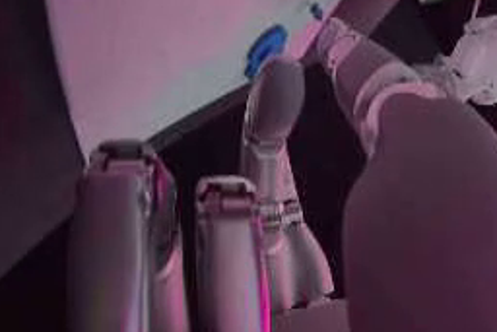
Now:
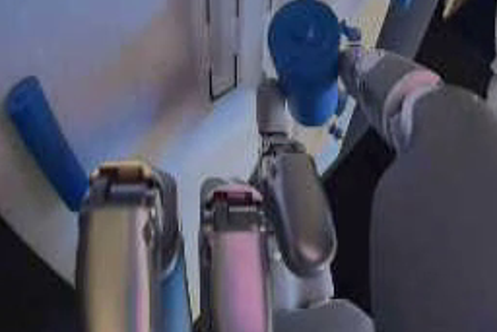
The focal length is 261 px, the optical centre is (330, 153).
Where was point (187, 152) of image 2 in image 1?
out of view
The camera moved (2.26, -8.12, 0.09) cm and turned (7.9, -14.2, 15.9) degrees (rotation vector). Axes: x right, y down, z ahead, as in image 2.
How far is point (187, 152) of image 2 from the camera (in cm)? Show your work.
Same point in image 1: out of view, so can't triangulate
Depth ≈ 14.9 cm
